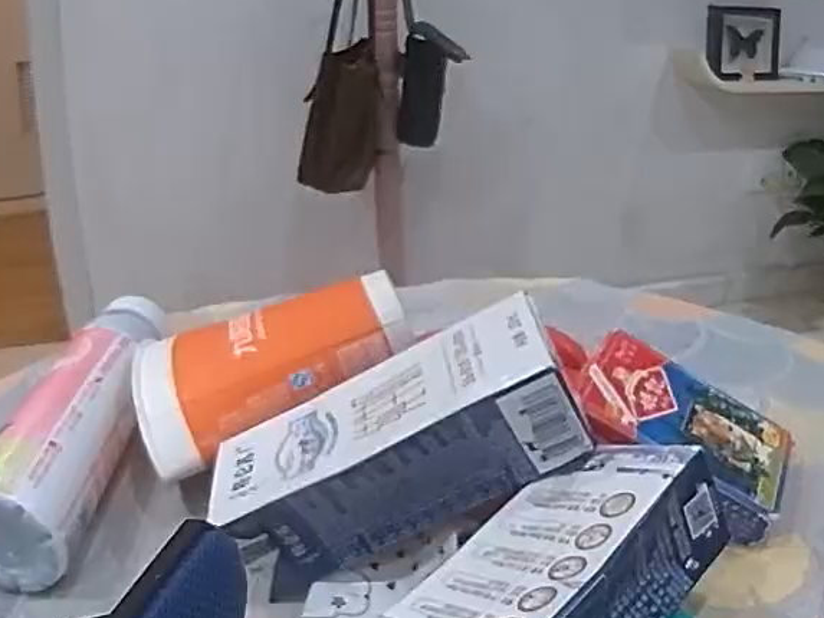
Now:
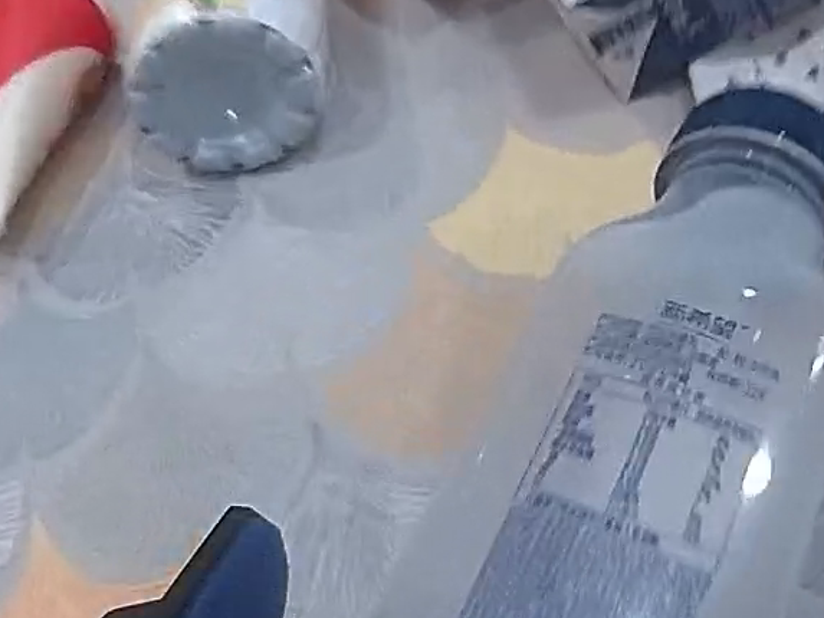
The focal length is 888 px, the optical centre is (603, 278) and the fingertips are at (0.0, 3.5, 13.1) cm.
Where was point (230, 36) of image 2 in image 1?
[2, 509]
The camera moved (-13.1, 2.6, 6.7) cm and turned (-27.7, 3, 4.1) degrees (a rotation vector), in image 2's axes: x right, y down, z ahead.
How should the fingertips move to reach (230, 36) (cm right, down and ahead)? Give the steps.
Same point in image 1: (2, 509)
Lens distortion: too large to triangulate
Estimated depth ≈ 18.1 cm
Right of the camera ≈ -8.3 cm
Down from the camera ≈ -5.4 cm
Offset = (right, down, depth) - fingertips = (-8.3, -5.4, 18.1) - (0.0, 3.5, 13.1) = (-8.3, -8.9, 5.0) cm
Between the fingers? no
